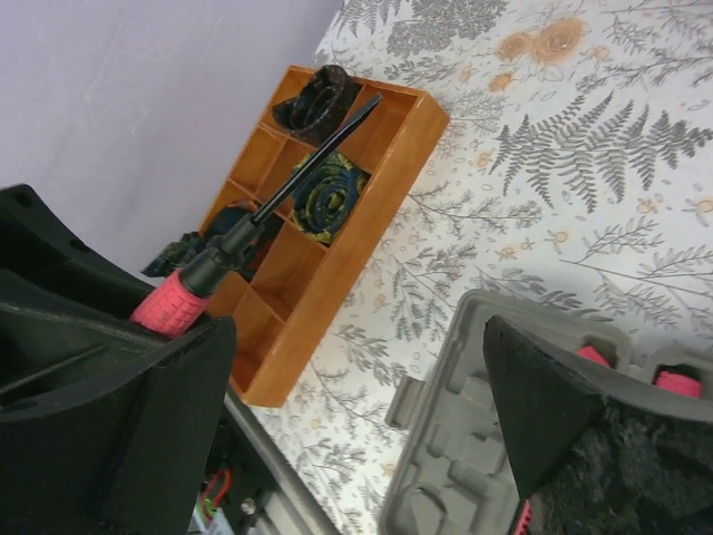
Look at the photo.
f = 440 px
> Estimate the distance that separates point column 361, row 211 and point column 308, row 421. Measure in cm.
21.3 cm
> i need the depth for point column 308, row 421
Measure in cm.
43.1 cm
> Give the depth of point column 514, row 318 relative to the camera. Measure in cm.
32.5 cm
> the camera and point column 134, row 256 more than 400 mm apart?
yes
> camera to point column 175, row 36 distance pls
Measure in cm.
57.3 cm
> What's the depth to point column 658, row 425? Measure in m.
0.061 m
